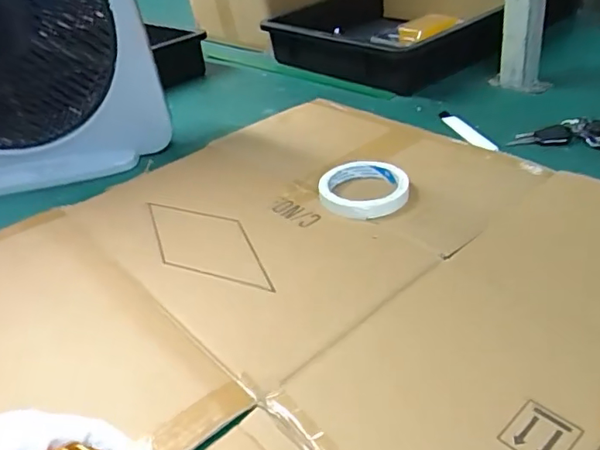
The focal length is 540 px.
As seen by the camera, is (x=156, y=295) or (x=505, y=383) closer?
(x=505, y=383)

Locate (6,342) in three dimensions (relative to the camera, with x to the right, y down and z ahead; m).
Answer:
(-0.248, 0.100, 0.461)

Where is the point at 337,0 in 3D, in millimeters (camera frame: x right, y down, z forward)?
(74, -444, 1071)

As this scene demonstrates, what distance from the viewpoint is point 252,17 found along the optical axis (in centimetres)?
110.0

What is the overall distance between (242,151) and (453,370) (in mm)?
433

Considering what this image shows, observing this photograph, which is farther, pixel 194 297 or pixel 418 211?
pixel 418 211

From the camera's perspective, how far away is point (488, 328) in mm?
400

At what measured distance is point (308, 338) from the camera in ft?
1.391

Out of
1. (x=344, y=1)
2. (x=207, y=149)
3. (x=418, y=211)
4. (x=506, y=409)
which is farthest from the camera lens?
(x=344, y=1)

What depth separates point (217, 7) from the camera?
116.9 centimetres

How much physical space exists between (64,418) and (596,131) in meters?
0.633

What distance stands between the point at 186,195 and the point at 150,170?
0.099 metres

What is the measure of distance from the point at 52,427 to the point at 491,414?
10.21 inches

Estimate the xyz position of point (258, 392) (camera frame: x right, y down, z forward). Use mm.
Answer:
(-30, 121, 388)

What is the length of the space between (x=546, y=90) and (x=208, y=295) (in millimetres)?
589

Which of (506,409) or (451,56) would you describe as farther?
(451,56)

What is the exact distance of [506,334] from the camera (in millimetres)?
394

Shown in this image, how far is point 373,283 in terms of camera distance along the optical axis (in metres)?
0.466

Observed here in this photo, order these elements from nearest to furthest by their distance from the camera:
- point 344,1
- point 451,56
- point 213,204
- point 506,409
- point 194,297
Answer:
point 506,409
point 194,297
point 213,204
point 451,56
point 344,1

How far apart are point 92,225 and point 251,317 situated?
26.0cm

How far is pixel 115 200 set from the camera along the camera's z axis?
646 mm

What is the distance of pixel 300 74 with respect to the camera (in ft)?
3.185

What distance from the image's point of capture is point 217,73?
1.058 metres
